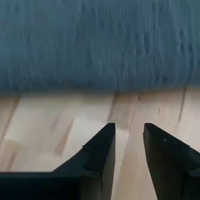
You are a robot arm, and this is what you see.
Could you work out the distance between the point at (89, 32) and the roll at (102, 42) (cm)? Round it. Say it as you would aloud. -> one centimetre
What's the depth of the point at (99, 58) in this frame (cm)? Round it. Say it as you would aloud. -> twelve centimetres
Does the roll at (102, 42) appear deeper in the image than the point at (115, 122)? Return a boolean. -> false
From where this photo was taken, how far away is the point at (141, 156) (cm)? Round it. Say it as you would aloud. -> fourteen centimetres
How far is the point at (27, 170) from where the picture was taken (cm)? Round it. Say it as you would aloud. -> fourteen centimetres
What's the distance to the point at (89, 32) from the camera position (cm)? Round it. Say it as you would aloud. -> twelve centimetres
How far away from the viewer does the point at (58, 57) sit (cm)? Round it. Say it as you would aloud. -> twelve centimetres
